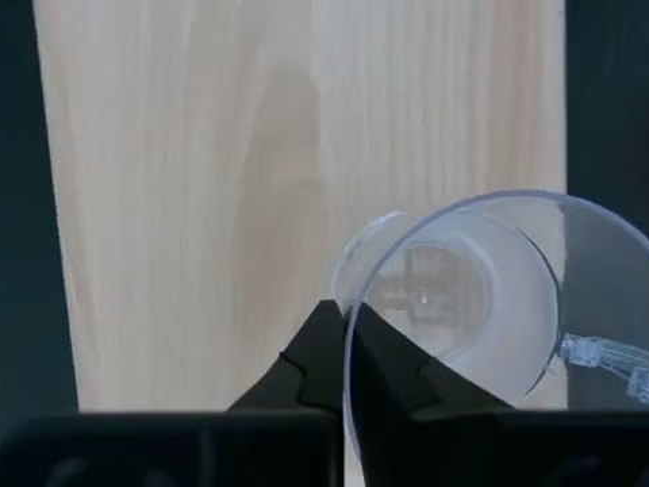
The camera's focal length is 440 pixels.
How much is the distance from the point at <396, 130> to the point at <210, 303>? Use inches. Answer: about 3.9 inches
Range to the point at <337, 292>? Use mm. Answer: about 172 millimeters
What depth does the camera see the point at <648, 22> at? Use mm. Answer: about 179 millimeters
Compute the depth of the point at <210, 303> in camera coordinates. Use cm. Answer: about 17.1 centimeters
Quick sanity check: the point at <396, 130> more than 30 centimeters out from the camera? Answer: no
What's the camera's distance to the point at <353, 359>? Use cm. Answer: about 8.5 centimeters
